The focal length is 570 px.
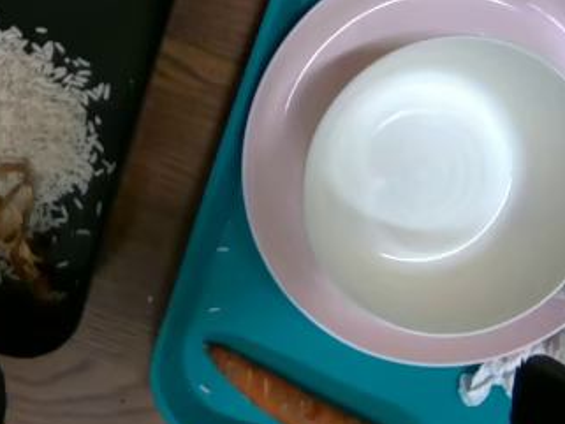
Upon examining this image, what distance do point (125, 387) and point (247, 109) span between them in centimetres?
15.3

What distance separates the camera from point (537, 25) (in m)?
0.250

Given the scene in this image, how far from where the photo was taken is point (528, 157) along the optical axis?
262 mm

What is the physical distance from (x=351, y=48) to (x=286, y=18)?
0.031 metres

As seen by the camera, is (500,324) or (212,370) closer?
(500,324)

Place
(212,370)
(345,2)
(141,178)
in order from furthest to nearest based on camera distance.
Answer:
(212,370) → (141,178) → (345,2)

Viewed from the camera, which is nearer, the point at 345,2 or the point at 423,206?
the point at 345,2

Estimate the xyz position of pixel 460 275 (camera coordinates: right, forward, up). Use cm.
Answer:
(8.2, 26.9, -2.9)

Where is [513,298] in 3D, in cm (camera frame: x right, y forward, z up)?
(9.7, 24.7, -3.6)

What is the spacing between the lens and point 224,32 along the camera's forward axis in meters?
0.254

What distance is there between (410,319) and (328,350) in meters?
0.059

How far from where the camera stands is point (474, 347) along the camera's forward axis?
276mm

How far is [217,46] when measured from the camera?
255mm

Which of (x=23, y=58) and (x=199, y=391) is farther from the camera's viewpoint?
(x=199, y=391)

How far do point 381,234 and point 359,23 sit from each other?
0.097 metres

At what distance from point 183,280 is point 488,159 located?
0.151 m

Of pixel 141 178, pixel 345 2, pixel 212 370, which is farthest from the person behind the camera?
pixel 212 370

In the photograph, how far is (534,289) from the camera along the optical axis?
0.794 feet

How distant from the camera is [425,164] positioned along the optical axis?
266mm

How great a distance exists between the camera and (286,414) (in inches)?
10.83

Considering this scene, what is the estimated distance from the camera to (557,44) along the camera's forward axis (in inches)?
9.91

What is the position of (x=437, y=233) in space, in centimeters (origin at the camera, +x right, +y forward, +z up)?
(7.3, 27.4, -1.0)

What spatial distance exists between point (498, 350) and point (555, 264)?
2.19 inches
